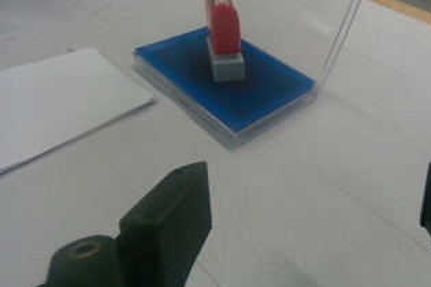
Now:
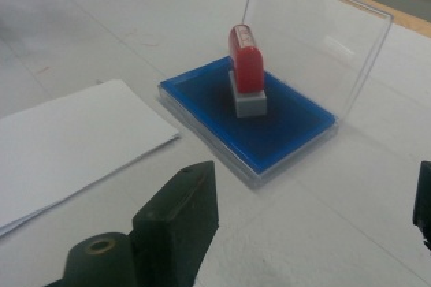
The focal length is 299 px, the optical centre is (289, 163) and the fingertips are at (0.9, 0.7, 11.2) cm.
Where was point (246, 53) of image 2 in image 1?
[222, 11]
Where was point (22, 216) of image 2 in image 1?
out of view
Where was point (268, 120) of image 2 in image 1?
[246, 84]
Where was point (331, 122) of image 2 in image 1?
[310, 86]
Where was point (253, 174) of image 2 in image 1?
[231, 135]
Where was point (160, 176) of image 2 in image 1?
[134, 138]
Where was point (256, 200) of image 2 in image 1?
[233, 159]
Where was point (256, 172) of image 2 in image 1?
[233, 131]
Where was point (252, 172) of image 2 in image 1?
[230, 134]
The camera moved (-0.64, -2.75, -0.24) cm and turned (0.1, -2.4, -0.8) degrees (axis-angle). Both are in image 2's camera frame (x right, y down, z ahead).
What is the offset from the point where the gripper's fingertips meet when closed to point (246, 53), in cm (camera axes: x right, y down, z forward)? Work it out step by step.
Same point in image 1: (222, 11)
Lens distortion: small
With the camera's turn undone = (222, 11) rotated by (-0.1, 2.4, 0.8) degrees = (237, 12)
Parallax in y = 12 - 53 = -41 px
Pixels from centre = 12 - 163 = -151 px
Depth = (focal length * move down - pixels from centre * move ahead) / parallax = (299 * (-2.75) - (-151) * (-0.24)) / (-41) = (-822.25 - 36.24) / (-41) = -858.49 / (-41) = 20.9 cm
Right of the camera = (x - centre x) * depth / focal length = (246 - 289) * 20.9 / 299 = -3.0 cm
Down from the camera = (y - centre y) * depth / focal length = (53 - 163) * 20.9 / 299 = -7.7 cm
Offset = (right, down, depth) - fingertips = (-3.0, -7.7, 20.9) - (0.9, 0.7, 11.2) = (-3.9, -8.4, 9.7) cm
Between the fingers? no
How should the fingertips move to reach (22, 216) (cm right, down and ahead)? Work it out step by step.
Same point in image 1: out of view, so can't triangulate
Depth ≈ 17.9 cm
Right of the camera ≈ -16.2 cm
Down from the camera ≈ 3.2 cm
Offset = (right, down, depth) - fingertips = (-16.2, 3.2, 17.9) - (0.9, 0.7, 11.2) = (-17.1, 2.5, 6.7) cm
Between the fingers? no
